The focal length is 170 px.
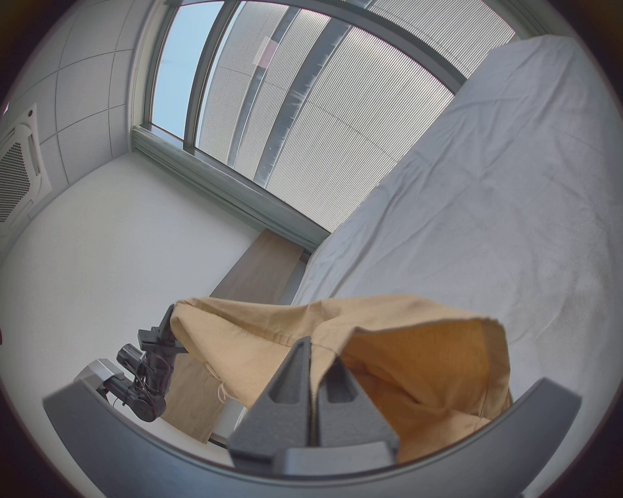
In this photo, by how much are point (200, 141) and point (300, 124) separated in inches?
41.71

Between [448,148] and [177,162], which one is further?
[177,162]

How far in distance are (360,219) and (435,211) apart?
52.7cm

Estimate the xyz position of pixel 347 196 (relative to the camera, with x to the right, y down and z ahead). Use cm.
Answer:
(26.3, -38.6, 118.6)

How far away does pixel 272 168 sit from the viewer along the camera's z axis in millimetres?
1238

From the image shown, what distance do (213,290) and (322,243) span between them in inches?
33.98

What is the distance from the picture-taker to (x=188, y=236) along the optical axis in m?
1.14

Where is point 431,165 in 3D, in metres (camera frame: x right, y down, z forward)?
(0.401, -0.278, 0.451)

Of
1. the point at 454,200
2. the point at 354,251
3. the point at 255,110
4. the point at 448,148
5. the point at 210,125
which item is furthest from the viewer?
the point at 210,125

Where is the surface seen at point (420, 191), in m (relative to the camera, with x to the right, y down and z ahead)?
(0.338, -0.179, 0.451)

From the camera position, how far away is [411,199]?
47.6cm

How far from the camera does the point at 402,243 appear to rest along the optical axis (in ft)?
1.33

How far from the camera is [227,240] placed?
1.30m

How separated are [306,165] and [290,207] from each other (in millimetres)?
386

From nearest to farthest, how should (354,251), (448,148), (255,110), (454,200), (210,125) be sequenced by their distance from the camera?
(454,200) < (448,148) < (354,251) < (255,110) < (210,125)

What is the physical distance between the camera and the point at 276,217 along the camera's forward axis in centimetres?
131.5

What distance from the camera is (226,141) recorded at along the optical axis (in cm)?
119.9

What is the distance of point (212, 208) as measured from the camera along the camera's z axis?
1396mm

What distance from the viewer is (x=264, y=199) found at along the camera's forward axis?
4.192 feet

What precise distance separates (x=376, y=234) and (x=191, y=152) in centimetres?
180.0

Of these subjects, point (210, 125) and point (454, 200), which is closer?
point (454, 200)

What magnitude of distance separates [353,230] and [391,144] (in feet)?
2.02
